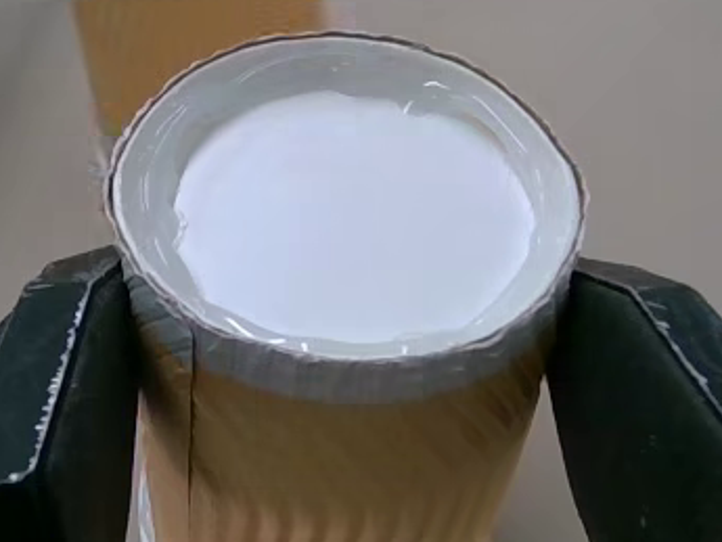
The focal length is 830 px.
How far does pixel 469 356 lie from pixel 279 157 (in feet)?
0.114

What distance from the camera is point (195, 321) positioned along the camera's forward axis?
0.078 m

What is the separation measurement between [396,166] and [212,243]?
0.025 m

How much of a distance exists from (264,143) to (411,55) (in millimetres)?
24

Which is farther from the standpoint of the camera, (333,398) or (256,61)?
(256,61)

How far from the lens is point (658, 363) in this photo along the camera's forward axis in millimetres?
75

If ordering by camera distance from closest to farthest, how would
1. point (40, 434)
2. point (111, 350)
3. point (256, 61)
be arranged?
point (40, 434)
point (111, 350)
point (256, 61)

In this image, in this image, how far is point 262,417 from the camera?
8.1 cm

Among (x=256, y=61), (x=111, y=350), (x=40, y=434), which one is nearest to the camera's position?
(x=40, y=434)

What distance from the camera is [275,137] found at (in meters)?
0.100

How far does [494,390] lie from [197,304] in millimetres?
31

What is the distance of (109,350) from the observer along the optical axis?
8.0cm

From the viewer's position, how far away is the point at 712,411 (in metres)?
0.068

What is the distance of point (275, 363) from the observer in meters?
0.076

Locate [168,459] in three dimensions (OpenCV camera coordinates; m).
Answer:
(-0.023, 0.022, 0.097)

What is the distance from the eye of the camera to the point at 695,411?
0.069m

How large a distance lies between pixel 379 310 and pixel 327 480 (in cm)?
1.8

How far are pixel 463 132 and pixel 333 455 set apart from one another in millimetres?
43

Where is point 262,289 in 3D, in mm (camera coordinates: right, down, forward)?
(-10, 2, 83)

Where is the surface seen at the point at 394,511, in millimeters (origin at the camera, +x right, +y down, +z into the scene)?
(3, 25, 89)

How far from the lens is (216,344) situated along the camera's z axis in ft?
0.256

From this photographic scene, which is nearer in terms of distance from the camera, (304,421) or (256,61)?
(304,421)

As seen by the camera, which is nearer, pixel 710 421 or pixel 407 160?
pixel 710 421
